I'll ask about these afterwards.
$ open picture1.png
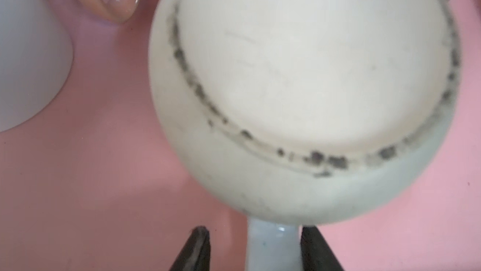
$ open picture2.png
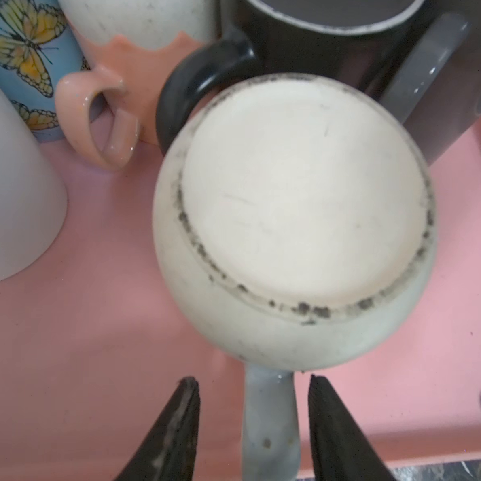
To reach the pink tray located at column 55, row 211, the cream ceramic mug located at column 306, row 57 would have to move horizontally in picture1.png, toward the left.
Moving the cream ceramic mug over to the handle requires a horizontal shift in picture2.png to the right.
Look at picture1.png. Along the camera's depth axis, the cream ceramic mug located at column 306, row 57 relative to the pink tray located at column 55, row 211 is closer.
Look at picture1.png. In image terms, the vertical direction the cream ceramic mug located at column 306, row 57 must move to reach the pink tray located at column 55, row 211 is down.
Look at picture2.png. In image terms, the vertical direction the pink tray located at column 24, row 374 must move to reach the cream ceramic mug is up.
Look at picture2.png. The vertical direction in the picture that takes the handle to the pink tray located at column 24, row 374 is down.
